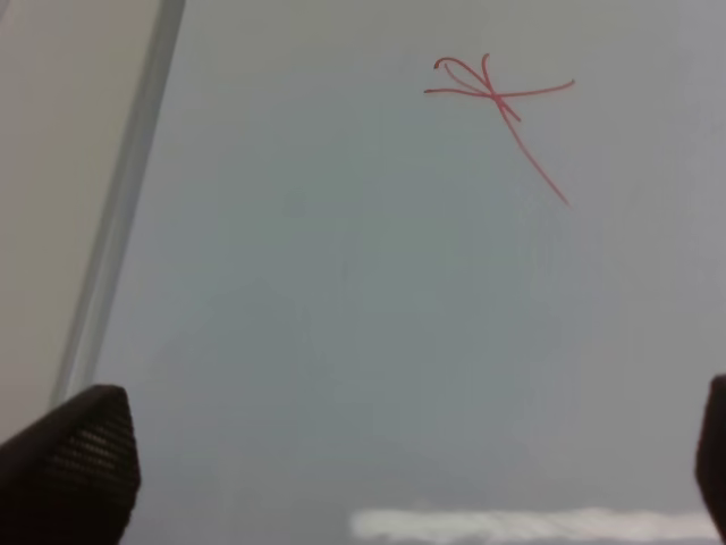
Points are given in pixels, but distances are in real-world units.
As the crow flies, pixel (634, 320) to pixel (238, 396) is 22.0 centimeters.
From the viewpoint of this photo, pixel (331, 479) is 35.0 centimeters away.
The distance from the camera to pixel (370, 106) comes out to 45.4 centimeters.
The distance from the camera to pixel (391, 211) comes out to 42.0 centimeters.
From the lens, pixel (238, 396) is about 37.4 centimeters away.
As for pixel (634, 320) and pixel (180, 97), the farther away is pixel (180, 97).
